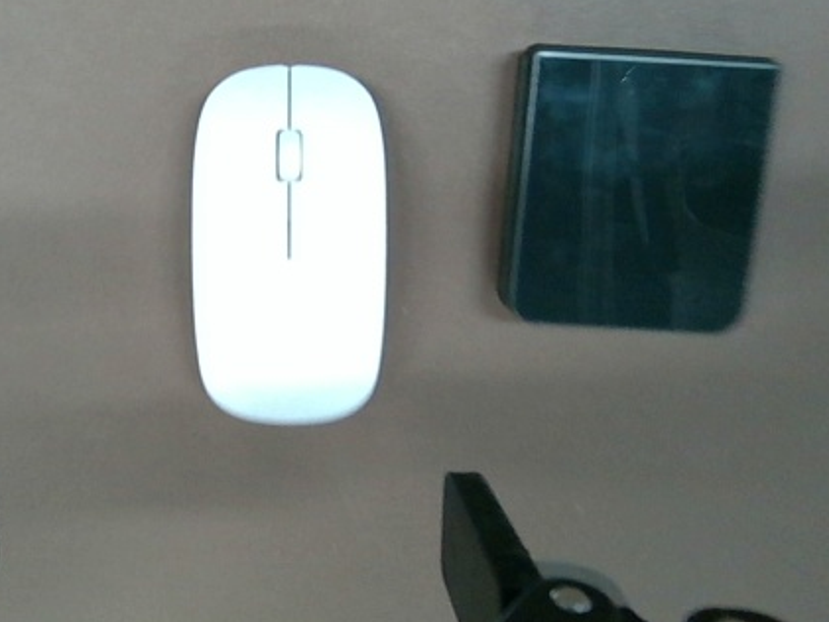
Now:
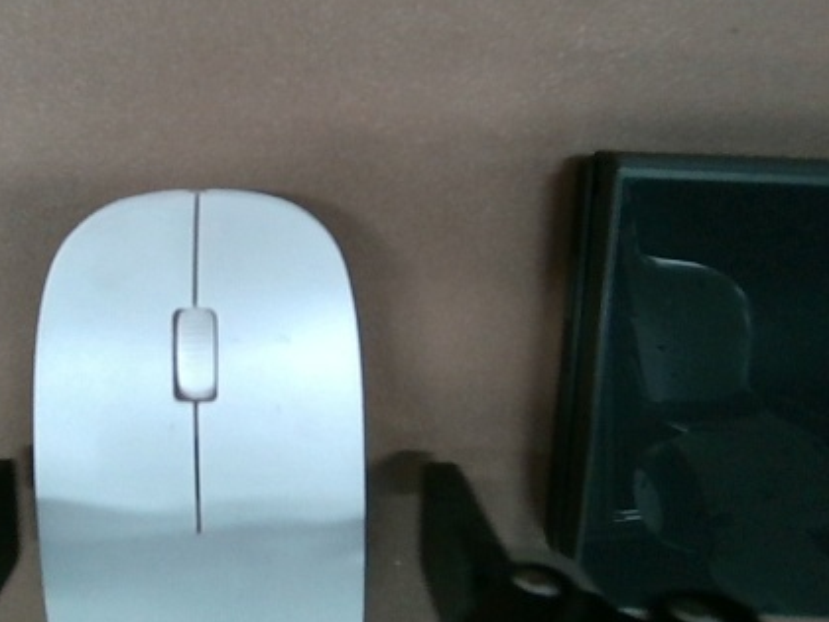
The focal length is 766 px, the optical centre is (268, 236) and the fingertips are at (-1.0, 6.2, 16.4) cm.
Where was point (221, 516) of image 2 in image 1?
[302, 249]
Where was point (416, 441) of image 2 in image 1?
[418, 229]
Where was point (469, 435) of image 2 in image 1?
[450, 224]
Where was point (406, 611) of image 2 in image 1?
[409, 341]
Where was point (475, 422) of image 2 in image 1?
[454, 216]
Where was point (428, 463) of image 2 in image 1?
[425, 243]
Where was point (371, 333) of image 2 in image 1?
[391, 158]
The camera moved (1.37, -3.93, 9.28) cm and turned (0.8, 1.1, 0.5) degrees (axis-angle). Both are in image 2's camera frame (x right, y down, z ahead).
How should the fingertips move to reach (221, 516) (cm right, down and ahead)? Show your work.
Same point in image 1: (302, 249)
Lens distortion: small
Without the rotation = (302, 249) rotated by (-0.8, -1.1, -0.5) degrees = (287, 259)
Parallax in y = 259 − 516 = -257 px
Pixels from centre = 259 − 236 = 23 px
Depth = (focal length × move down − pixels from centre × move ahead) / parallax = (766 × (-3.93) − 23 × 9.28) / (-257) = (-3010.38 − 213.44) / (-257) = -3223.82 / (-257) = 12.5 cm
Right of the camera = (x − centre x) × depth / focal length = (221 − 268) × 12.5 / 766 = -0.8 cm
Down from the camera = (y − centre y) × depth / focal length = (516 − 236) × 12.5 / 766 = 4.6 cm
From the fingertips = (right, down, depth) − fingertips = (-0.8, 4.6, 12.5) − (-1.0, 6.2, 16.4) = (0.2, -1.6, -3.9) cm
Between the fingers? no
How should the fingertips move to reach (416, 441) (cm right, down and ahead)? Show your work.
Same point in image 1: (418, 229)
Lens distortion: small
Without the rotation = (418, 229) rotated by (-0.8, -1.1, -0.5) degrees = (403, 238)
Parallax in y = 238 − 441 = -203 px
Pixels from centre = 238 − 236 = 2 px
Depth = (focal length × move down − pixels from centre × move ahead) / parallax = (766 × (-3.93) − 2 × 9.28) / (-203) = (-3010.38 − 18.56) / (-203) = -3028.94 / (-203) = 14.9 cm
Right of the camera = (x − centre x) × depth / focal length = (416 − 268) × 14.9 / 766 = 2.9 cm
Down from the camera = (y − centre y) × depth / focal length = (441 − 236) × 14.9 / 766 = 4.0 cm
From the fingertips = (right, down, depth) − fingertips = (2.9, 4.0, 14.9) − (-1.0, 6.2, 16.4) = (3.9, -2.2, -1.5) cm
Between the fingers? no
